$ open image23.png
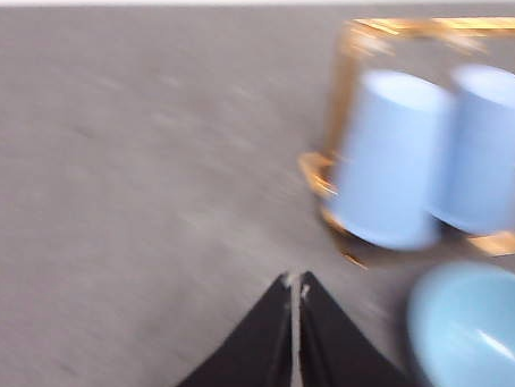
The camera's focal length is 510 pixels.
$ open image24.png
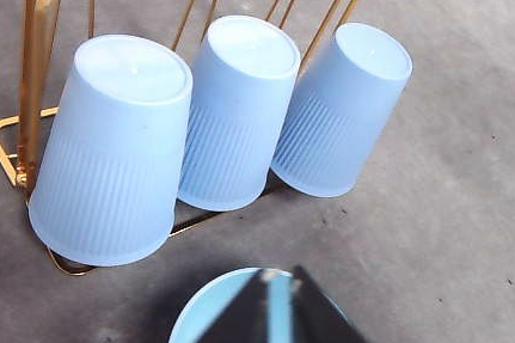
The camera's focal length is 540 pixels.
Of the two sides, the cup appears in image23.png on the right.
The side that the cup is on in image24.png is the left.
